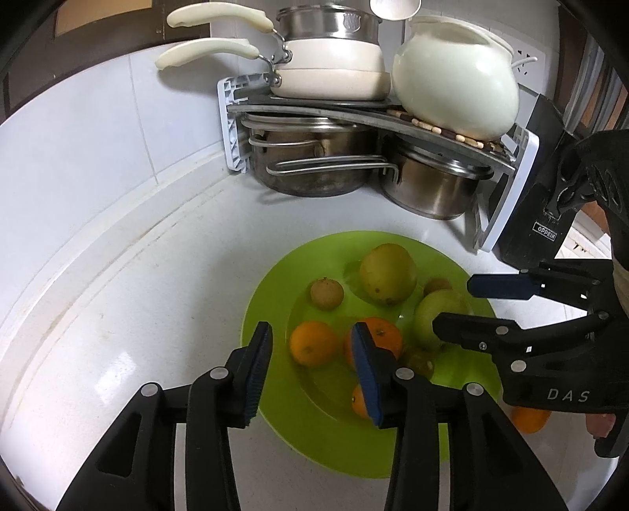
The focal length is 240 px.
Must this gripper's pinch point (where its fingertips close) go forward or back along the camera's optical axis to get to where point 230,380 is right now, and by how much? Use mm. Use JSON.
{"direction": "back", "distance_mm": 56}

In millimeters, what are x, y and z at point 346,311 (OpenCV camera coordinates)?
(29, 38, 202)

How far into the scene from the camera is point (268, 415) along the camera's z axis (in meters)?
0.13

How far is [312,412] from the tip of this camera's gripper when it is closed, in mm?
61

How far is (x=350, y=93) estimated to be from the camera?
23.4 cm

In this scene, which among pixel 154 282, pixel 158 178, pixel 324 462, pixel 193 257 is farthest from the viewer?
pixel 158 178

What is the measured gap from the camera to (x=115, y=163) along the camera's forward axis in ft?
0.68

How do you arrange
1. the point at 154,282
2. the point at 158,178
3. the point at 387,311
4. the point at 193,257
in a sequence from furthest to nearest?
the point at 158,178 > the point at 193,257 > the point at 154,282 > the point at 387,311

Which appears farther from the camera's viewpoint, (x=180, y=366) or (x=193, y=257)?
(x=193, y=257)

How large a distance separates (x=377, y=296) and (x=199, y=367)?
15.3 cm

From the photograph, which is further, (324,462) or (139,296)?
(139,296)

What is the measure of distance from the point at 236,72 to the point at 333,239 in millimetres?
326

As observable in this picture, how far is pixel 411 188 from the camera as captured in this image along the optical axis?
291 mm

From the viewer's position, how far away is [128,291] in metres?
0.21

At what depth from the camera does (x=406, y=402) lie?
0.209ft

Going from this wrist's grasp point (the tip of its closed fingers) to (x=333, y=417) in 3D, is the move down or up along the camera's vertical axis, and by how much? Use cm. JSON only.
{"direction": "down", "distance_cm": 6.5}

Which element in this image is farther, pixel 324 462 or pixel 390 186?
pixel 390 186

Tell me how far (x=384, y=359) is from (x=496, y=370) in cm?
14.3

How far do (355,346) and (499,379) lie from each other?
0.475 feet

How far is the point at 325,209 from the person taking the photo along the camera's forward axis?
12.31 inches

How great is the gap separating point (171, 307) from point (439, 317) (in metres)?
0.23

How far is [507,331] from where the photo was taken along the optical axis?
84 millimetres

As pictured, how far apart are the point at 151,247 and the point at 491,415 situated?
0.34 m

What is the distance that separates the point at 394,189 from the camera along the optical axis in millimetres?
311

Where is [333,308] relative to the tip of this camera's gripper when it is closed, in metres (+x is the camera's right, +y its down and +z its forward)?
(0.018, -0.001, 0.064)

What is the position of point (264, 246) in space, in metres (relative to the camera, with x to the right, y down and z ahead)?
(-0.052, -0.022, 0.262)

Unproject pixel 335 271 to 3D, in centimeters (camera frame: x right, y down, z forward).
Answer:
(2.2, 0.5, 22.7)
